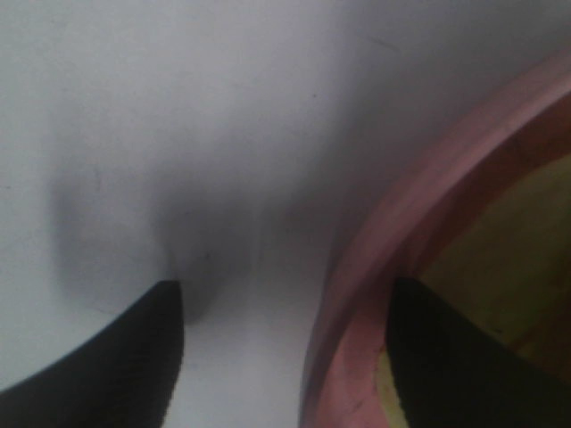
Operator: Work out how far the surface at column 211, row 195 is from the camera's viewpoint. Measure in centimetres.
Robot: 12.0cm
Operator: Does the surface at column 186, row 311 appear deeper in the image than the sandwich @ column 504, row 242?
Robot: yes
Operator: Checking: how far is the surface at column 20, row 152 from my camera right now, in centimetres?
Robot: 11.1cm
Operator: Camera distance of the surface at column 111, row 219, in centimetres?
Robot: 12.0cm
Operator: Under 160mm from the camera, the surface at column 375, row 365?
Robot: yes
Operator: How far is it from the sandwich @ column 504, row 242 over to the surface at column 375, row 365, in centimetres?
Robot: 4.9cm
